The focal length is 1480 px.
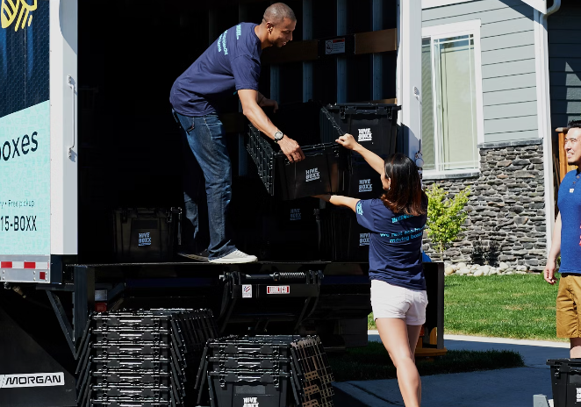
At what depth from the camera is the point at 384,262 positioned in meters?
9.73

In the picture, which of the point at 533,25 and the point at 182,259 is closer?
the point at 182,259

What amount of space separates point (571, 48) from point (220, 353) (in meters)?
14.4

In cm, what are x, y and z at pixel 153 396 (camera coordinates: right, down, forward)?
(-85, 120, 915)

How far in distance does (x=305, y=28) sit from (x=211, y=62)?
4.55 feet

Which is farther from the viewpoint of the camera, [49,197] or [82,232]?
[82,232]

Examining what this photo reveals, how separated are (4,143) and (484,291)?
418 inches

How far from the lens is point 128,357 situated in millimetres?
9231

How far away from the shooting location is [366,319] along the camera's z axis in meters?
11.2

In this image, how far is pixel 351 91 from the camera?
1181 cm

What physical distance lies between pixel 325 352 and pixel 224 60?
226 centimetres

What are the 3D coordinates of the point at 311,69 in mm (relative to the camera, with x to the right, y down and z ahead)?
(169, -1099, 12148)

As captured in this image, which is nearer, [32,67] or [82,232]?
[32,67]

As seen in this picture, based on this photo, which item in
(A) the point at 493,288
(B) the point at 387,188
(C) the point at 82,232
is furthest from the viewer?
(A) the point at 493,288

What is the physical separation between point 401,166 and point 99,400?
2.44m

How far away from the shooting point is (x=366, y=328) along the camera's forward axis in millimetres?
11196

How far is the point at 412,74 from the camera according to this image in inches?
443

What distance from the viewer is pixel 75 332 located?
32.0ft

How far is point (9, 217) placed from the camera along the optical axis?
33.7 feet

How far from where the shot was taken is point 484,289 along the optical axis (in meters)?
20.0

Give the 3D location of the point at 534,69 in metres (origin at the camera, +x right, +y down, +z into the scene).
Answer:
(3.65, -2.00, 22.19)

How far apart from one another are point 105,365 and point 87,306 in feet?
1.73

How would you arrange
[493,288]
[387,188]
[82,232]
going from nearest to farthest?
[387,188]
[82,232]
[493,288]
